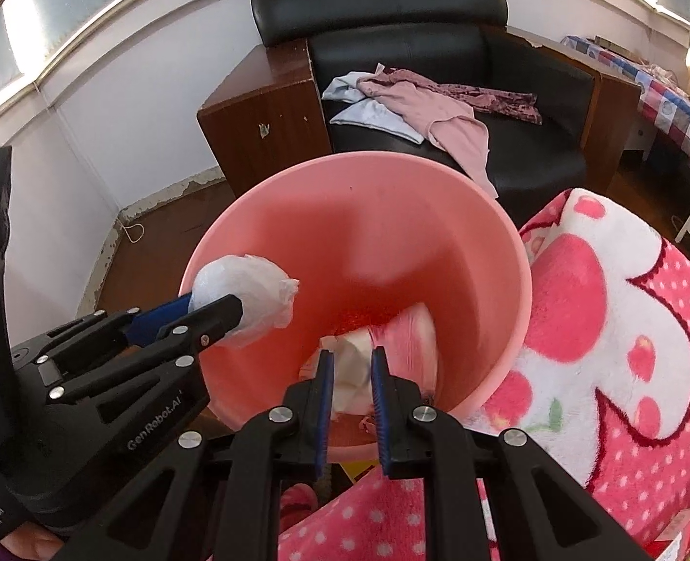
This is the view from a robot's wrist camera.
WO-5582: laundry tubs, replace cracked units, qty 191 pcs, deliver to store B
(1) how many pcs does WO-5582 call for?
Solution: WO-5582 calls for 191 pcs.
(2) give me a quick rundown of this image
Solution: Black gripper jaws hold a crumpled white bundle at a pink plastic tub with some items inside, with a pink-and-white patterned blanket on the right and clothes on a black armchair behind.
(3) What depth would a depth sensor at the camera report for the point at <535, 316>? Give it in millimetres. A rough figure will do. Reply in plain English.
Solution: Depth: 149 mm.
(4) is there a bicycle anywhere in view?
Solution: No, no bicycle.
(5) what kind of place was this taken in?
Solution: It's an indoor room with white walls and a dark floor, apparently a lived-in space.
